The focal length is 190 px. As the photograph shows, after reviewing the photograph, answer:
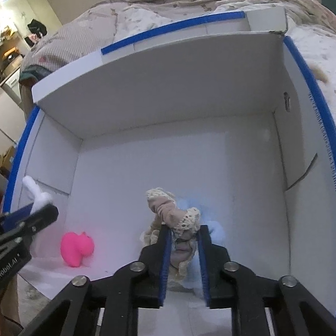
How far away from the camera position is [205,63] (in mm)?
168

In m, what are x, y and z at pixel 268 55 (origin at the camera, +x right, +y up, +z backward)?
(0.094, 0.113, -0.142)

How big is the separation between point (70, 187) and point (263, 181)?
0.293 m

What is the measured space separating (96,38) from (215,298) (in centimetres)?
82.0

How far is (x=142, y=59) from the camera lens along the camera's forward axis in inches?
6.77

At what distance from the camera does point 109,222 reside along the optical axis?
24.0cm

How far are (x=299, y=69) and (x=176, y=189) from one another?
180mm

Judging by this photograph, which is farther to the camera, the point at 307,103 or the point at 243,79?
the point at 243,79

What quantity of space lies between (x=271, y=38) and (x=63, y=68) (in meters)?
0.335

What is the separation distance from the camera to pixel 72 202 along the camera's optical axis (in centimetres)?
28.3

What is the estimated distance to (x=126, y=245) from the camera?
0.218 m

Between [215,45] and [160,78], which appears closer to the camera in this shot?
[215,45]

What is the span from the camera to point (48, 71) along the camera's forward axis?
429 mm

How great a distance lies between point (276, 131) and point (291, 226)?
117 millimetres

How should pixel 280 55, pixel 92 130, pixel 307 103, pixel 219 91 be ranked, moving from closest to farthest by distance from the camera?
pixel 307 103 → pixel 280 55 → pixel 219 91 → pixel 92 130

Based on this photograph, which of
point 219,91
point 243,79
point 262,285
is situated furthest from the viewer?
point 219,91

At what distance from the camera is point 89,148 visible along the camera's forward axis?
0.312 metres

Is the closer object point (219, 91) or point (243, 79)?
point (243, 79)

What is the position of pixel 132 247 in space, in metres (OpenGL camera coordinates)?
(-0.046, -0.096, -0.214)

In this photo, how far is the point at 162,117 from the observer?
26.0 centimetres

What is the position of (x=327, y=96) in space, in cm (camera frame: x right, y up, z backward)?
(25.3, 12.6, -20.9)

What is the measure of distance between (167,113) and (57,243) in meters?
0.260

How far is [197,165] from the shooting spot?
226 mm
